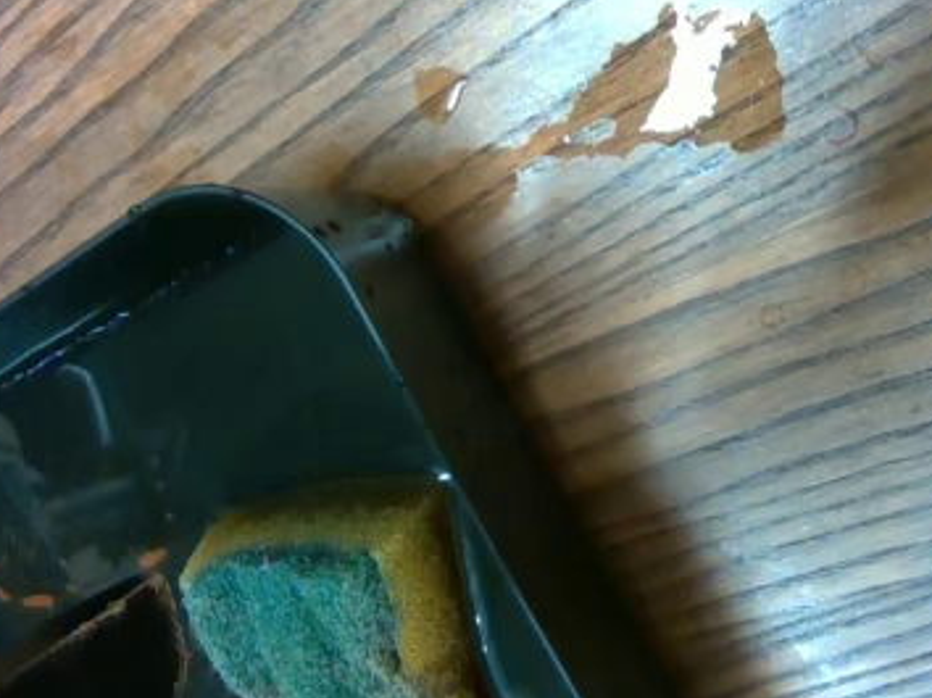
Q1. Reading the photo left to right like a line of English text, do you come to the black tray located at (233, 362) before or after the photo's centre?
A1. Before

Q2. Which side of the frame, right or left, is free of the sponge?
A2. Right

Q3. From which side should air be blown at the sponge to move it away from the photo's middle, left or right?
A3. Right

